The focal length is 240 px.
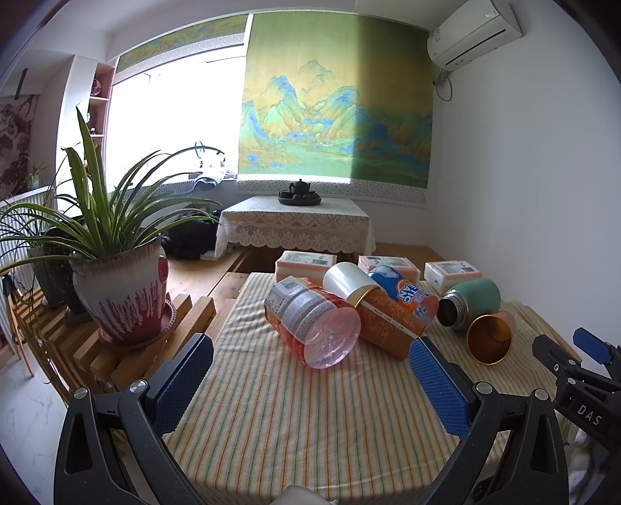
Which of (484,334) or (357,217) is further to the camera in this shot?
(357,217)

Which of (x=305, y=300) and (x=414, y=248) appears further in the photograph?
(x=414, y=248)

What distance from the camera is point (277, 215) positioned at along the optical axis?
1063 mm

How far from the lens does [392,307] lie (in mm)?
276

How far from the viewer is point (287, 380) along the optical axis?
24.0cm

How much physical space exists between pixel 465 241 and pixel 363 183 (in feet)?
2.691

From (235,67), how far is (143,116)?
1035mm

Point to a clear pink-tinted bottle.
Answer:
[310, 322]

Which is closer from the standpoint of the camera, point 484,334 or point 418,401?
point 418,401

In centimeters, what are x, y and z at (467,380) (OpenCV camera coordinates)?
(5.9, 4.3, 6.8)

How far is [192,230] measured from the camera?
126.0cm

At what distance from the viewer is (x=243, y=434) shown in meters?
0.169

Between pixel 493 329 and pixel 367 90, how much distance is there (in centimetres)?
173.5

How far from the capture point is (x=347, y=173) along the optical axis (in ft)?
5.311

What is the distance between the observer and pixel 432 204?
5.485 ft

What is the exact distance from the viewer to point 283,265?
43.2cm

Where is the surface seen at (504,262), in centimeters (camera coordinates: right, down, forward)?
(97.3, -1.0, 92.0)

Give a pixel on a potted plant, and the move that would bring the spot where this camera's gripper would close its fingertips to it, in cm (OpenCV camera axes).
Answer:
(116, 280), offset (-22.7, -1.7, 7.9)

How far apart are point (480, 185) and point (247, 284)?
138.8 cm
